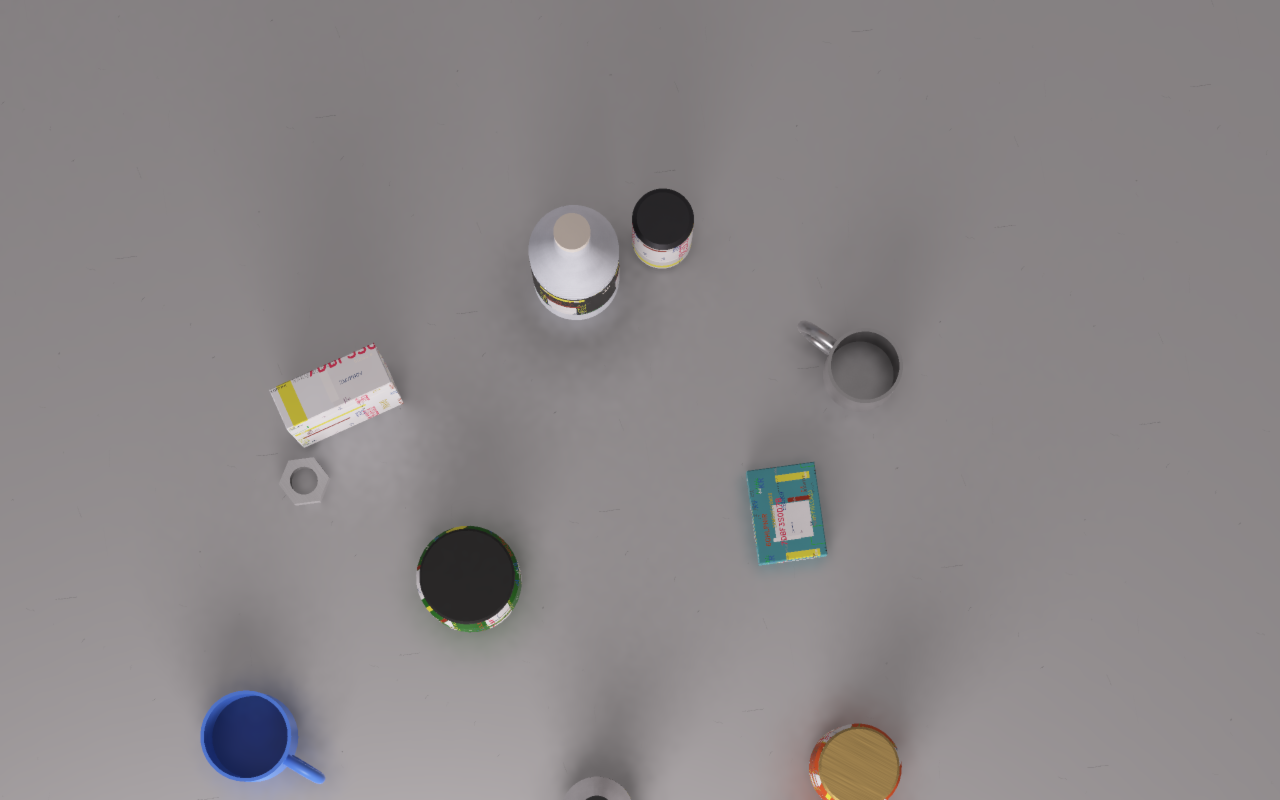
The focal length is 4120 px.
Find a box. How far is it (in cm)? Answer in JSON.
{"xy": [336, 396], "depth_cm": 343.8}
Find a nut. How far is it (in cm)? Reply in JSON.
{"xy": [296, 467], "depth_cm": 359.8}
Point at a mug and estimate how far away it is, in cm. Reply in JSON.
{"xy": [252, 738], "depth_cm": 359.2}
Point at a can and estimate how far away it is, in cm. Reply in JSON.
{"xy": [662, 228], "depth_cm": 350.4}
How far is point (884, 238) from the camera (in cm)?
363.9
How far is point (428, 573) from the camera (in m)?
3.507
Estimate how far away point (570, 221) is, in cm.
333.6
